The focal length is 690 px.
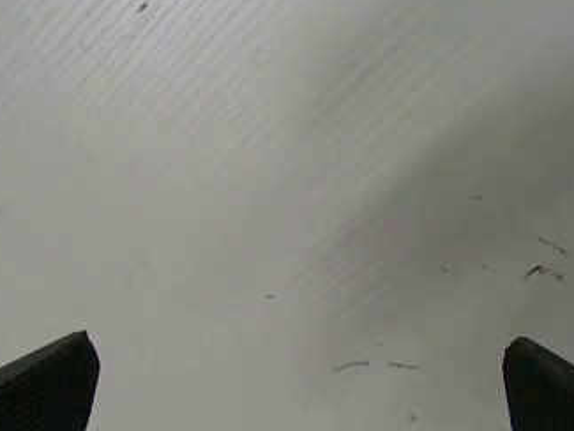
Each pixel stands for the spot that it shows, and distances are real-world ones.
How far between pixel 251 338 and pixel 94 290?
70 millimetres

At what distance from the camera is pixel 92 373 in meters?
0.15

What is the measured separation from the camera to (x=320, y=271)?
0.898 ft

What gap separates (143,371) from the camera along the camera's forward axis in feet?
1.00

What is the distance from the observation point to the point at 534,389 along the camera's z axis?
0.12m

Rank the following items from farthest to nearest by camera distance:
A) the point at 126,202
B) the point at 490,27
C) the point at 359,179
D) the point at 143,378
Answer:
the point at 143,378
the point at 126,202
the point at 359,179
the point at 490,27

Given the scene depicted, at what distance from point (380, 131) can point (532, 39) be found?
0.195 feet

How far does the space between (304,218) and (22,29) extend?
12.4 centimetres

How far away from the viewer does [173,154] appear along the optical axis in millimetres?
269

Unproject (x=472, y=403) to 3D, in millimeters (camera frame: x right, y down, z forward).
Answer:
(78, 79, 281)

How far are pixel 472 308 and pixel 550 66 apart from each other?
0.310 ft

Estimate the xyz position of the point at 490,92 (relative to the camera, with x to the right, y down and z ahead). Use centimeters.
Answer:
(7.0, -4.2, 23.9)

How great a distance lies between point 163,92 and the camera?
0.858 feet

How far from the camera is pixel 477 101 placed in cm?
24.0

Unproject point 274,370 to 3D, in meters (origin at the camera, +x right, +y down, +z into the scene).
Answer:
(-0.005, 0.066, 0.293)

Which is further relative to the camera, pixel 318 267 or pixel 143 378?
pixel 143 378

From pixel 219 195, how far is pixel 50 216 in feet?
0.24

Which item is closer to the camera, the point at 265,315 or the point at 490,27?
the point at 490,27

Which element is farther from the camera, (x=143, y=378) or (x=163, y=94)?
(x=143, y=378)

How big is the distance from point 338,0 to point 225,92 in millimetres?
52

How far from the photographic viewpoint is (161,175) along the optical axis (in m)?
0.27

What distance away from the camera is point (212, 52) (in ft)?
0.83

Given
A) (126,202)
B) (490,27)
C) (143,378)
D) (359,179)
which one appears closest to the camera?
(490,27)
